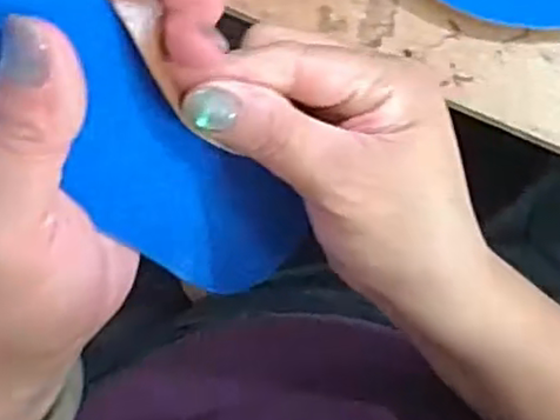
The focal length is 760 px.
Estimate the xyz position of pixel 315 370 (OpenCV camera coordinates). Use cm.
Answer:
(1.7, 7.4, 36.8)

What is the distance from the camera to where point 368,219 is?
242mm

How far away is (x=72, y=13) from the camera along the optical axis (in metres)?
0.187

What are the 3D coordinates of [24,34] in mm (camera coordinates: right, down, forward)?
(-60, -41, 175)

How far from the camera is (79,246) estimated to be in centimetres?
21.6

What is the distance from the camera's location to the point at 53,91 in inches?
7.21

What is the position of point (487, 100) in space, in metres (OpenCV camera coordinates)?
(0.101, -0.054, 0.364)

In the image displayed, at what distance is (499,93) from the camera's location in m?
0.364

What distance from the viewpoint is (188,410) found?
1.156 ft

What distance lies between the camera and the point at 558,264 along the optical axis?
1.791 ft

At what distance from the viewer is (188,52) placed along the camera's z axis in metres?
0.205

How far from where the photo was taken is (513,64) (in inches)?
14.27

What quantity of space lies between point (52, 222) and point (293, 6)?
201mm
